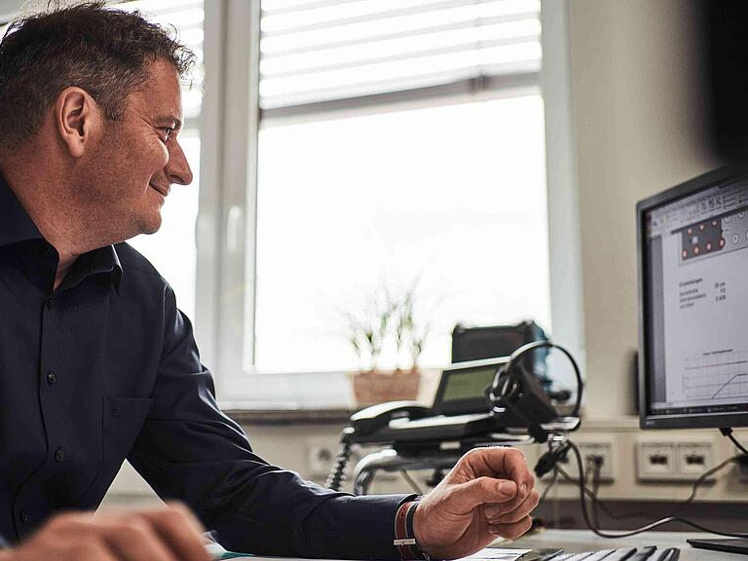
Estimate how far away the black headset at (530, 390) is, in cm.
130.5
